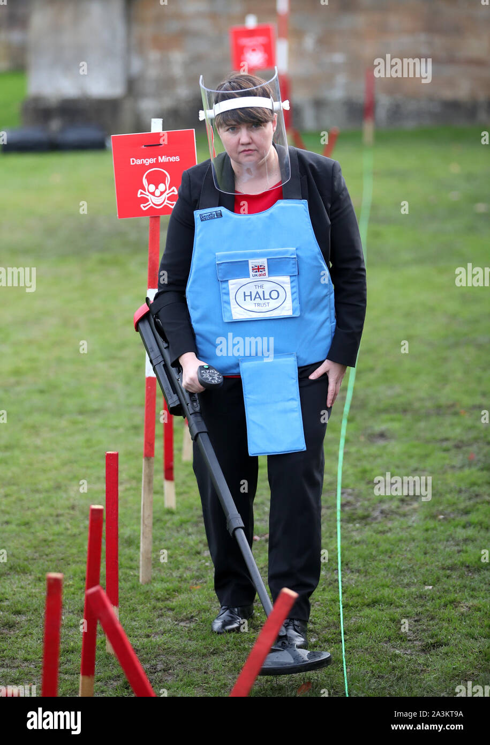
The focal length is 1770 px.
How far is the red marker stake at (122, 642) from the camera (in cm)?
510.2
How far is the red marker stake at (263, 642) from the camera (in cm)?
503.9
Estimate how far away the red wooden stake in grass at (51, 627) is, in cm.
492.2
